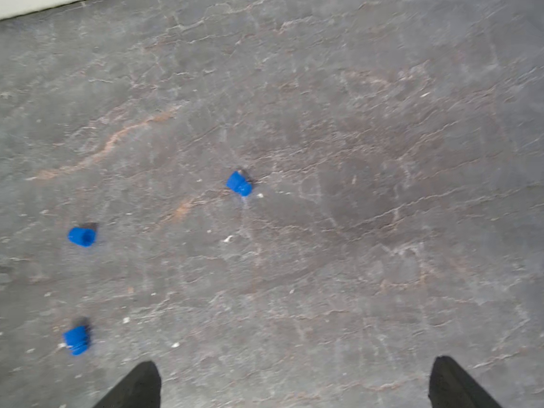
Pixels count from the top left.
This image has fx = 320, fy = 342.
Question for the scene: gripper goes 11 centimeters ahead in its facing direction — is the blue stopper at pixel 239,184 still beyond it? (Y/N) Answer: Y
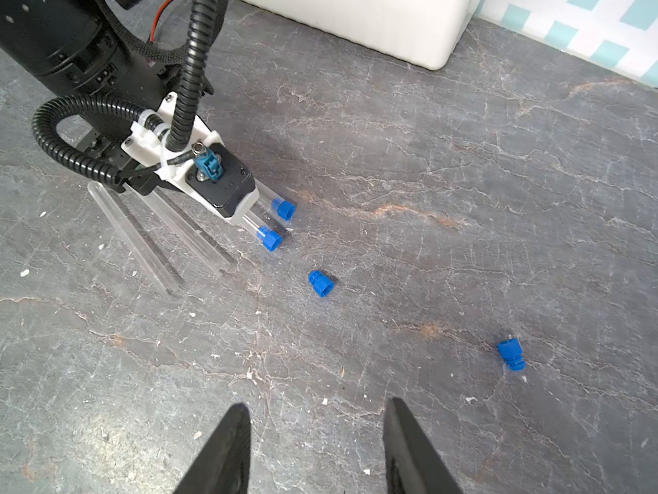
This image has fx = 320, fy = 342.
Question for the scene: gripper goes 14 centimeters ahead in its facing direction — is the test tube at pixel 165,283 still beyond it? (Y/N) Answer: Y
